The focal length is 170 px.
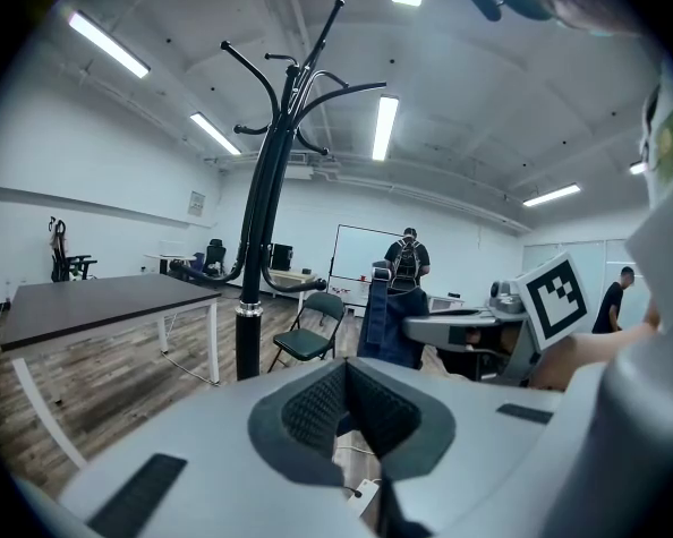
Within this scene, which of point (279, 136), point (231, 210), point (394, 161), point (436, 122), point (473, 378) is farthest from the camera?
point (231, 210)

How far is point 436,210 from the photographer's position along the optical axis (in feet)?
10.96

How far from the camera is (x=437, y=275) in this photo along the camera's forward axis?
3336 mm

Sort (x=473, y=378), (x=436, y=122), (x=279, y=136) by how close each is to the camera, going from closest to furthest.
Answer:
(x=473, y=378) → (x=279, y=136) → (x=436, y=122)

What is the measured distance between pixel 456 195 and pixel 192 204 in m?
6.01

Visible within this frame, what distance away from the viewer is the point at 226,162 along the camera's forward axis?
337.4 centimetres

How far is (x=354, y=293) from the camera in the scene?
11.246ft

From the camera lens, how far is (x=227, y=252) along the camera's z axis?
387.8cm

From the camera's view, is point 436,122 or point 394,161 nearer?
point 436,122

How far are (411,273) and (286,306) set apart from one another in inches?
97.49

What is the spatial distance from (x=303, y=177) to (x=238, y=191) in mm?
1798

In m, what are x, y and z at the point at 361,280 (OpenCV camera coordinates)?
(0.413, 0.184, 2.741)

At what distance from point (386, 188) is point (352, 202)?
0.77 m

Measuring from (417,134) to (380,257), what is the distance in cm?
228.3

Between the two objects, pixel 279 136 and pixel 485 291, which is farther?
pixel 485 291

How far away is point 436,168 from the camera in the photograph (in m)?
2.81

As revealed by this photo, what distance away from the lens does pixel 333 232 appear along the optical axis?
3.57 metres

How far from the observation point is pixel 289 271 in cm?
318.1

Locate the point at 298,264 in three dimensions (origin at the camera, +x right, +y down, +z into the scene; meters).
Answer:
(-0.819, -0.098, 3.639)

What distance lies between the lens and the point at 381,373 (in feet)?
0.27

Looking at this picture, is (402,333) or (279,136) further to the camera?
(279,136)

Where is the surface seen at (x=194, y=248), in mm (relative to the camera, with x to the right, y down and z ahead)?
(-3486, -508, 3506)

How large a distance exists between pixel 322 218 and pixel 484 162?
3565 millimetres
